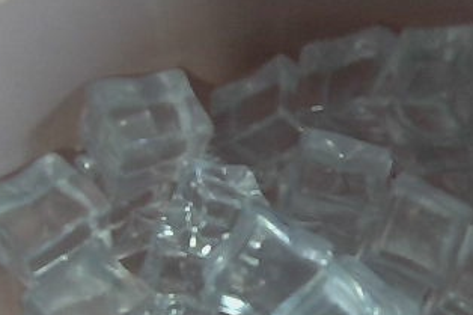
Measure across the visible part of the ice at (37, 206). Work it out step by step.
True span ≈ 2.2 cm
Edges: (21, 171), (61, 257)
Apparent span = sqrt((61 - 21)^2 + (257 - 171)^2) = 95 px
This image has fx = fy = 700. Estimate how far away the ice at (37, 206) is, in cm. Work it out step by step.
Depth = focal length * true span / apparent span = 700 * 2.2 / 95 = 16.2 cm
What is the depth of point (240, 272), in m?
0.16
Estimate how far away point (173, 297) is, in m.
0.17
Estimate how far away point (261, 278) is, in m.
0.16
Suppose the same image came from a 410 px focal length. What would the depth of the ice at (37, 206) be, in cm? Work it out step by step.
Depth = focal length * true span / apparent span = 410 * 2.2 / 95 = 9.5 cm
